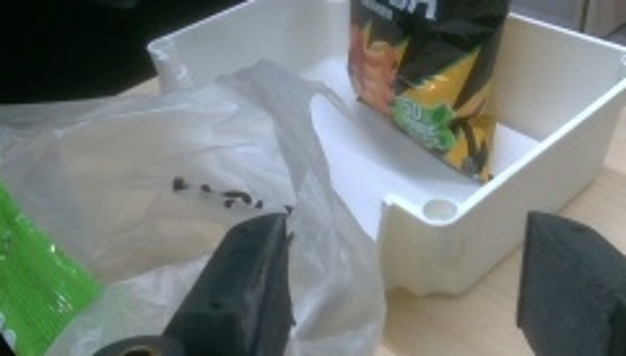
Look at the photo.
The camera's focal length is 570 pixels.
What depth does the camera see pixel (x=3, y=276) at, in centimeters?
around 18.7 centimeters
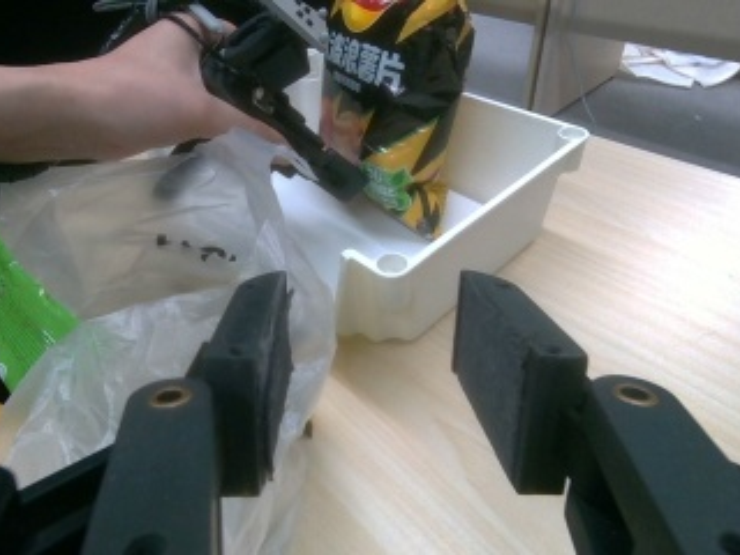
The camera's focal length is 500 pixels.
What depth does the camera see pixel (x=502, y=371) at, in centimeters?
around 8.3 centimeters
